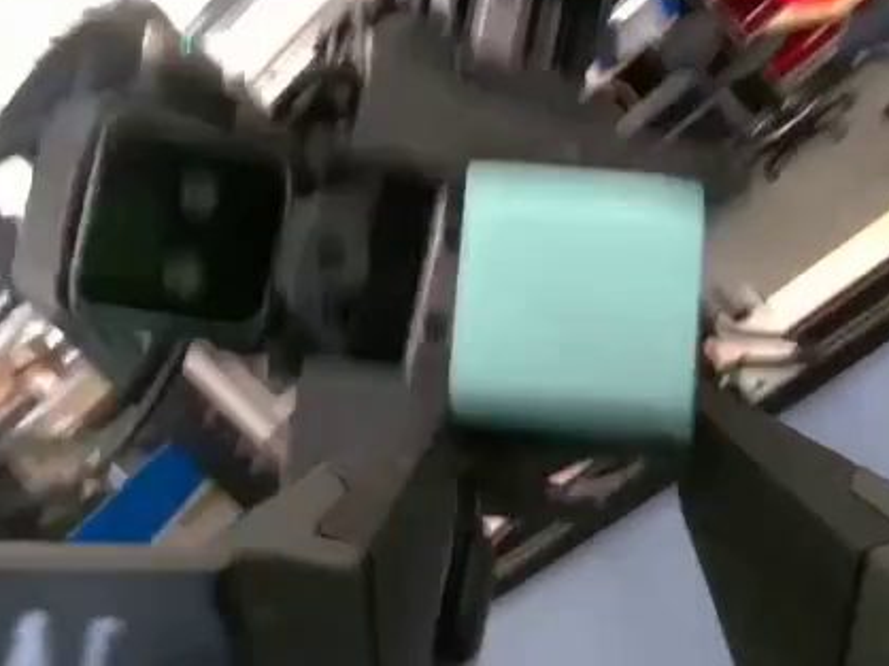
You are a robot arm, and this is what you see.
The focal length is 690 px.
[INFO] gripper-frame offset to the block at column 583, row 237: 0.1 centimeters right, 3.0 centimeters up and 0.8 centimeters back
